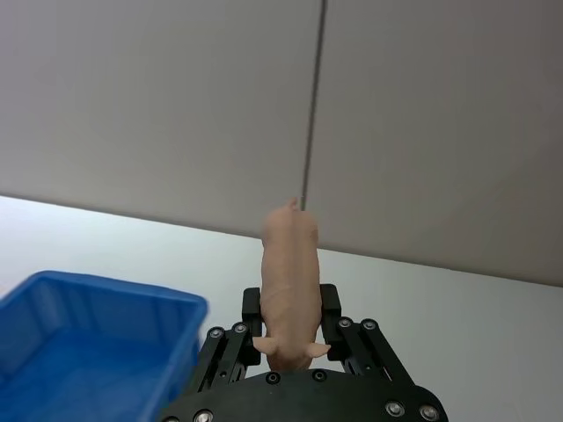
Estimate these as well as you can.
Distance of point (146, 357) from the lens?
34.1 cm.
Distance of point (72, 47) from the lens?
46.6 cm.
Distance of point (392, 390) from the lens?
10.4 cm.
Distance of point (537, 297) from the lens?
45.0 cm.
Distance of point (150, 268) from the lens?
46.6 cm.
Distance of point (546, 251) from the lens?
46.4 cm.
